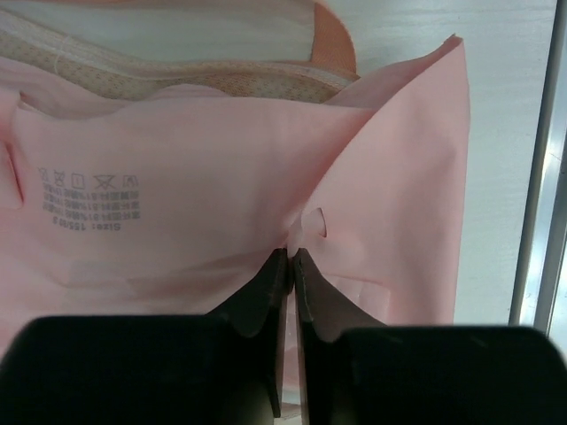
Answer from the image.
<question>How far away from the viewer does point 205,137 sit?</question>
<answer>13 centimeters.</answer>
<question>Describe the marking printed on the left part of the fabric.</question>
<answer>It has a row of small grey symbols with several lines of small grey text below them, like a care label.</answer>
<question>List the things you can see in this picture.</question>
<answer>A piece of pink fabric with grey printing, a beige textured band, two black gripper fingers, a pale surface and a shiny metallic strip are in view.</answer>
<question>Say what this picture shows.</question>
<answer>A black two-fingered gripper is at a fold in a smooth pink piece of fabric that lies on a pale surface.</answer>
